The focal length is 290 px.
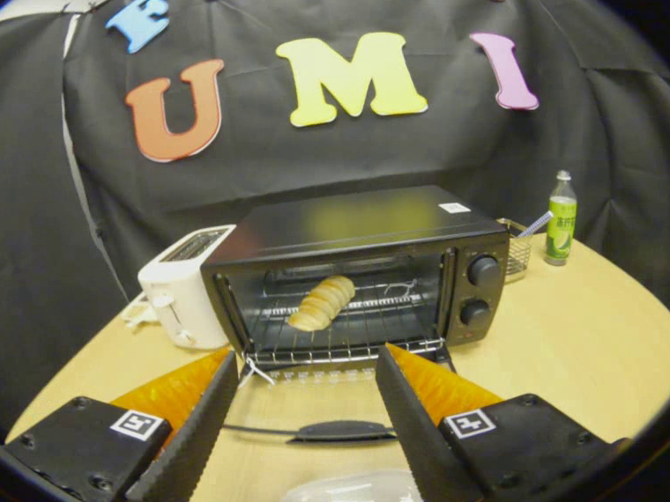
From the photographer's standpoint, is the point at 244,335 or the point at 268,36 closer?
the point at 244,335

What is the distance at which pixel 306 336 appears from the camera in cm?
36.5

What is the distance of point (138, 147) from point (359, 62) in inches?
25.99

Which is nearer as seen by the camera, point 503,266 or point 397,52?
point 503,266

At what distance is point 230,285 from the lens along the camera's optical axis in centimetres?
29.6

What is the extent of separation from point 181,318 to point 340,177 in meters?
0.494

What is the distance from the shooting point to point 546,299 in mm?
379

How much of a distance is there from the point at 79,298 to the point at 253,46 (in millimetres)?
990

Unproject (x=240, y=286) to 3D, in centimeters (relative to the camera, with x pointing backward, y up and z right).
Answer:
(-32.3, -4.8, -11.0)

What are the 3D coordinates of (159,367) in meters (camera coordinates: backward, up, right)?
(-0.353, -0.211, -0.268)

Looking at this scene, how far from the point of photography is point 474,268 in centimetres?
27.2

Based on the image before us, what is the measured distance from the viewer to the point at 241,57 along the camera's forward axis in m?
0.578

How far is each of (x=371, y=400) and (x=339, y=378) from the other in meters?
0.055

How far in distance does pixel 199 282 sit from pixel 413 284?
312 mm

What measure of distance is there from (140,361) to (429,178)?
752 mm

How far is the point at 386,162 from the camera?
25.64 inches

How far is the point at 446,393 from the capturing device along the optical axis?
9.7 cm

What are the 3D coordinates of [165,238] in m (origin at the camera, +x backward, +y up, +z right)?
(-0.717, 0.042, -0.478)

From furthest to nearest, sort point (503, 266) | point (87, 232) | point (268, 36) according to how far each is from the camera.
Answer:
point (87, 232), point (268, 36), point (503, 266)

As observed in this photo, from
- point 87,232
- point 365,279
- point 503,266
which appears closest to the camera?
point 503,266

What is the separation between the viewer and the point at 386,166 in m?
0.653

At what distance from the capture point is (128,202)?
670mm

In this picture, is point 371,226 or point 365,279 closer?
point 371,226
